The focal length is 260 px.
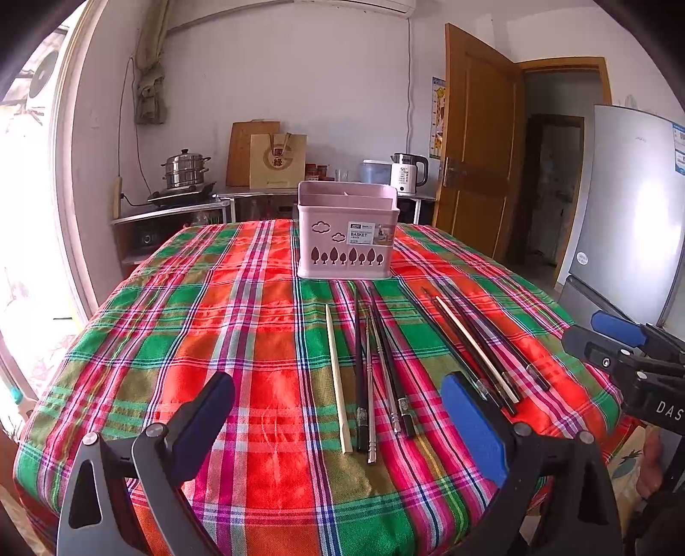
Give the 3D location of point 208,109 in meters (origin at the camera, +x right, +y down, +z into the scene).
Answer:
(-0.846, -1.232, 1.213)

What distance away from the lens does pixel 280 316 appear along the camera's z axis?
0.303 m

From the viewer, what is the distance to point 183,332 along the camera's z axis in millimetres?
262

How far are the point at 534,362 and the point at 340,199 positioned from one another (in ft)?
1.162

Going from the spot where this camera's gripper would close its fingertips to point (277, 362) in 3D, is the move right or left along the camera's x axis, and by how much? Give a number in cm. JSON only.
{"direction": "left", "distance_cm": 5.8}

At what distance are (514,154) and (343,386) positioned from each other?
206.0 cm

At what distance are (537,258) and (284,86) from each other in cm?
368.8

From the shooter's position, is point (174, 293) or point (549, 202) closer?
point (174, 293)

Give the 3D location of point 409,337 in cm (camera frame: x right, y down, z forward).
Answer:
(7.7, 4.2, 28.2)

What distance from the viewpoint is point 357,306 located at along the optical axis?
324 millimetres

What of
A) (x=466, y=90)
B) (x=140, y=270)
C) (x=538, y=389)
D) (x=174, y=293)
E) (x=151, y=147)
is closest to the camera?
(x=538, y=389)

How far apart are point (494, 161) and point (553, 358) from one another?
1.684 meters

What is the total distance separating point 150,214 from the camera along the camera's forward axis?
103.4 cm

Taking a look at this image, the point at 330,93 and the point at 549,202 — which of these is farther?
the point at 549,202

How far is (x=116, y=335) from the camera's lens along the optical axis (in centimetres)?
23.4

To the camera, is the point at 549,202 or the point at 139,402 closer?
the point at 139,402

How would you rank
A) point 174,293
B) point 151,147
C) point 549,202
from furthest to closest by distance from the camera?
point 549,202 → point 151,147 → point 174,293

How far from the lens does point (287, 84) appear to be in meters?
1.253

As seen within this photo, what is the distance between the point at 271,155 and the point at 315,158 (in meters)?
0.396

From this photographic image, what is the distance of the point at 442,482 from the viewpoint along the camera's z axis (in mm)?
136

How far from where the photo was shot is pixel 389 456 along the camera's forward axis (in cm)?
15.8

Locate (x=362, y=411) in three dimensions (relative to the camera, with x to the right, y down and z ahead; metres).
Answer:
(0.018, 0.085, 0.187)

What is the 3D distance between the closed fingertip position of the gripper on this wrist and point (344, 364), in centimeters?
11.3

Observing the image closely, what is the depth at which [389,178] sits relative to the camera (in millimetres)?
1471

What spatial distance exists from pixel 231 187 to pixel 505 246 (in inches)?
80.48

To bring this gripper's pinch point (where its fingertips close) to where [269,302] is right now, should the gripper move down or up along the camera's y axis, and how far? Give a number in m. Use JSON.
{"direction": "up", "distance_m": 0.031}

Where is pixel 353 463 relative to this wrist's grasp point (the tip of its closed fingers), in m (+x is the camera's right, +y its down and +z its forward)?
(0.010, 0.076, 0.022)
